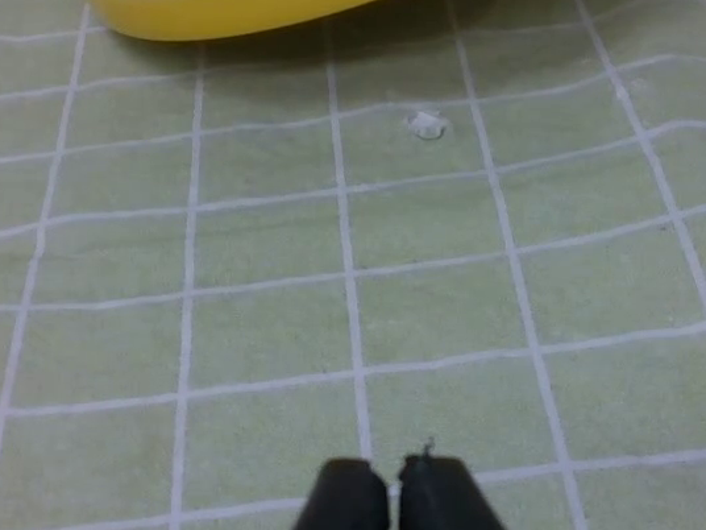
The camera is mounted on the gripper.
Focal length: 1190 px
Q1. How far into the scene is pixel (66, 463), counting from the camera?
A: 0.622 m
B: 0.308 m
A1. B

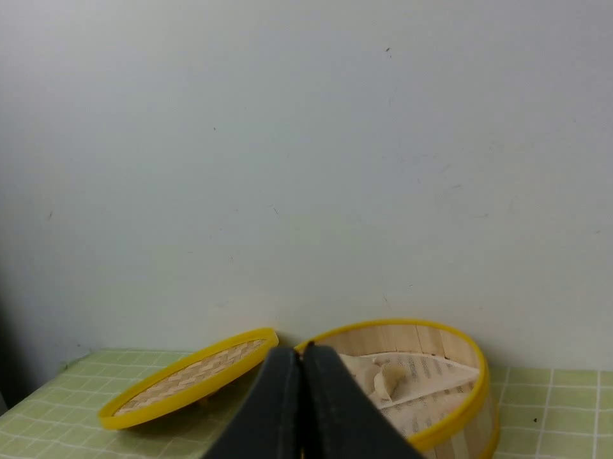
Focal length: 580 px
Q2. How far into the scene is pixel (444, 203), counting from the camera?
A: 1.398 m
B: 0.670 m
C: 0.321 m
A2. B

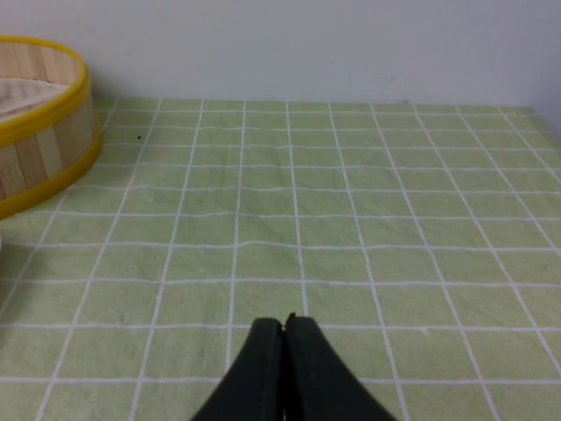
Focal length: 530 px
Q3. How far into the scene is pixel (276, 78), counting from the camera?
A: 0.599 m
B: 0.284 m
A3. A

